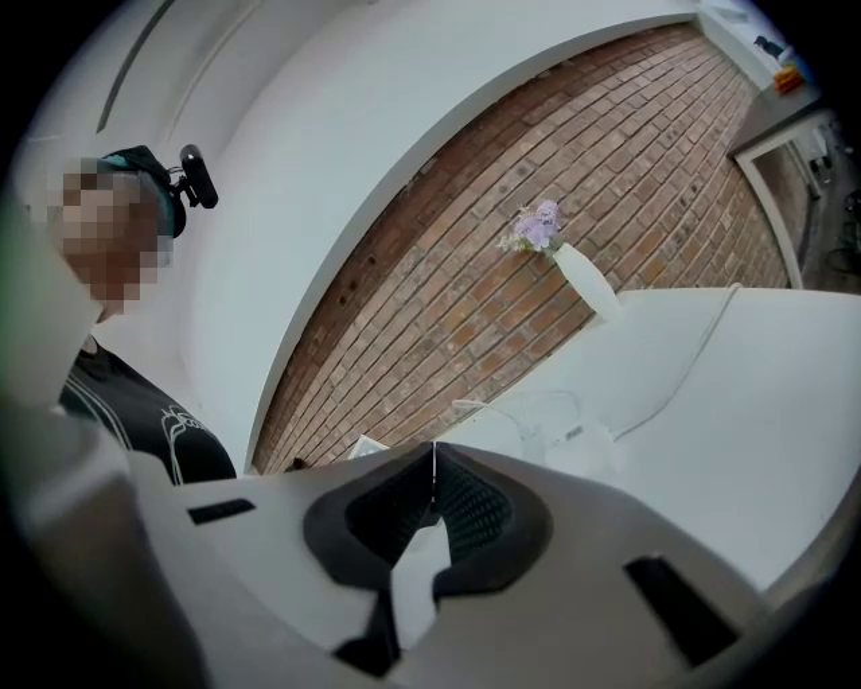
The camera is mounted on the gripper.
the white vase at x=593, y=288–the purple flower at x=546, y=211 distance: 8.2 inches.
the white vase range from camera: 15.7 inches.
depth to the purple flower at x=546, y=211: 14.5 inches.
